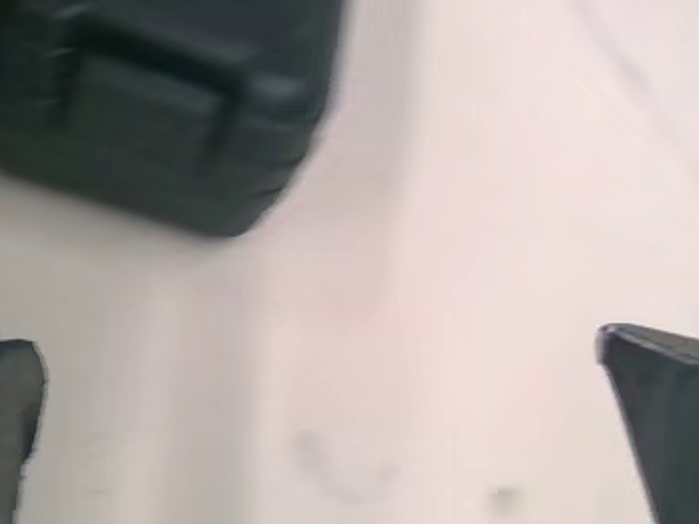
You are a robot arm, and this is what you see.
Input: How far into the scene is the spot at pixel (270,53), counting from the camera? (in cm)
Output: 15.3 centimeters.
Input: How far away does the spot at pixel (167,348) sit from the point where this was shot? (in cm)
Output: 17.2 centimeters.
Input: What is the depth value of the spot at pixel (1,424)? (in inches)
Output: 3.2 inches.
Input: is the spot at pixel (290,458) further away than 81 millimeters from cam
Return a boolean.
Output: True
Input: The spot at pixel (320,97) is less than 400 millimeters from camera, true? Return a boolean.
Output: True
